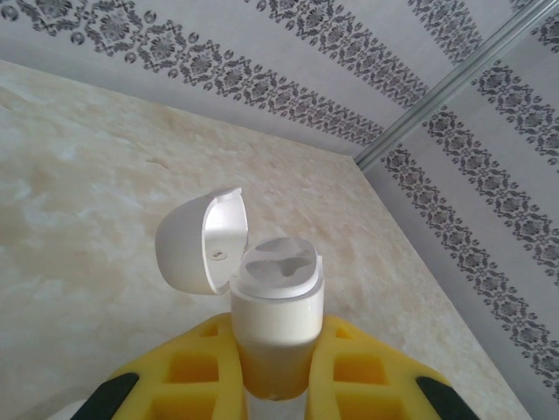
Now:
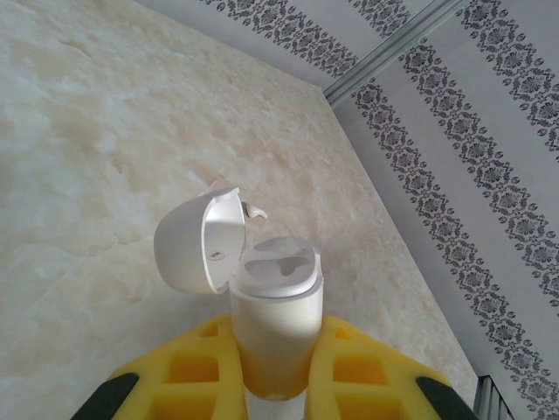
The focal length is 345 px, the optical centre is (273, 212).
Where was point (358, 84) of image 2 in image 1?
[386, 150]
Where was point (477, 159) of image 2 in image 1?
[513, 213]
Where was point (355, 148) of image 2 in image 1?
[390, 208]
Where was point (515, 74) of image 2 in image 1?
[538, 132]
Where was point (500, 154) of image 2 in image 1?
[536, 207]
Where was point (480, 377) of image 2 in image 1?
out of view
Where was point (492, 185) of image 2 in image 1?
[532, 238]
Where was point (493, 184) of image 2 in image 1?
[534, 236]
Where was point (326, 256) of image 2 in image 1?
[374, 322]
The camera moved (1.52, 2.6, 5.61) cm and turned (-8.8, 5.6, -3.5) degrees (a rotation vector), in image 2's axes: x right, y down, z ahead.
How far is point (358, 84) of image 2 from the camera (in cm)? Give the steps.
Match in image 1: (386, 150)
Lens distortion: small
Corrected for the turn = (386, 150) rotated by (8.8, -5.6, 3.5) degrees = (358, 102)
Disparity in y = 102 − 84 = 18 px
Pixels from centre = 102 − 212 = -110 px
Depth = (focal length × move down − pixels from centre × move ahead) / disparity = (345 × 2.6 − (-110) × 5.61) / 18 = (897 − (-617.1)) / 18 = 1514.1 / 18 = 84.1 cm
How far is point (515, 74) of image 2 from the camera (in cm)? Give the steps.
Match in image 1: (538, 132)
Lens distortion: small
Corrected for the turn = (538, 132) rotated by (8.8, -5.6, 3.5) degrees = (504, 97)
Disparity in y = 97 − 74 = 23 px
Pixels from centre = 97 − 212 = -115 px
Depth = (focal length × move down − pixels from centre × move ahead) / disparity = (345 × 2.6 − (-115) × 5.61) / 23 = (897 − (-645.15)) / 23 = 1542.15 / 23 = 67.0 cm
